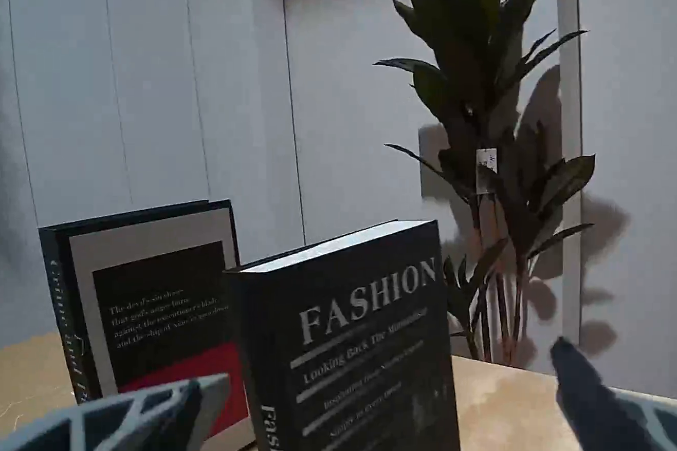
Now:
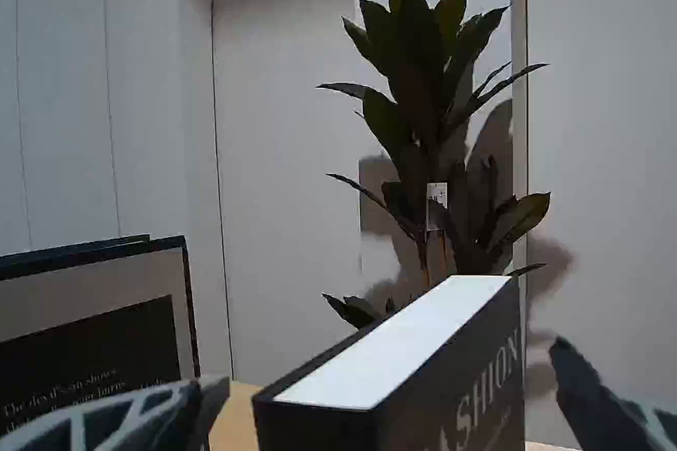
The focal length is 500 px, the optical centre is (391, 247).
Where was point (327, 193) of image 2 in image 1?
[390, 162]
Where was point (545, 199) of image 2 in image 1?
[590, 161]
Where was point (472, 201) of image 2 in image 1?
[522, 165]
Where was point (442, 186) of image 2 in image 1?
[491, 152]
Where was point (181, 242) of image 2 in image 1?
[228, 204]
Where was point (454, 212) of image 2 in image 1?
[505, 176]
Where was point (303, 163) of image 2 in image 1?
[370, 133]
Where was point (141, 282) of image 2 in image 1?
[201, 231]
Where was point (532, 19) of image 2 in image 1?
out of view
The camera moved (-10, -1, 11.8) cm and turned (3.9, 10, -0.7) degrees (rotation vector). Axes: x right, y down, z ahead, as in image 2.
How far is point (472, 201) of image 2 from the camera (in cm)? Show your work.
Same point in image 1: (522, 165)
Lens distortion: small
Corrected for the turn = (522, 165) rotated by (-3.9, -10, 0.7) degrees = (432, 203)
Parallax in x = 432 − 472 = -40 px
Pixels from centre = 432 − 391 = 41 px
Depth = (focal length × move right − pixels from centre × move ahead) ÷ parallax = (500 × (-10) − 41 × 11.8) ÷ (-40) = (-5000 − 483.8) ÷ (-40) = -5483.8 ÷ (-40) = 137.1 cm
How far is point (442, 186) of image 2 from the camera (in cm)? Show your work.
Same point in image 1: (491, 152)
Lens distortion: small
Corrected for the turn = (491, 152) rotated by (-3.9, -10, 0.7) degrees = (403, 189)
Parallax in x = 403 − 442 = -39 px
Pixels from centre = 403 − 391 = 12 px
Depth = (focal length × move right − pixels from centre × move ahead) ÷ parallax = (500 × (-10) − 12 × 11.8) ÷ (-39) = (-5000 − 141.6) ÷ (-39) = -5141.6 ÷ (-39) = 131.8 cm
